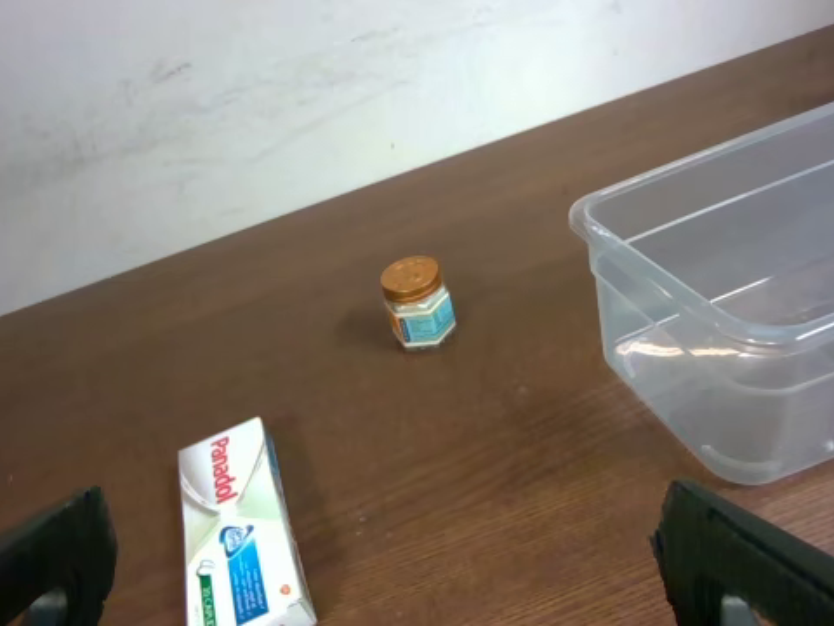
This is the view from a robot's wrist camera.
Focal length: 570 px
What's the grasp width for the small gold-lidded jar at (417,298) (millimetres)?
40mm

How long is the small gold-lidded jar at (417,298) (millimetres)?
62mm

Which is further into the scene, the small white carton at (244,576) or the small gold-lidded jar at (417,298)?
the small gold-lidded jar

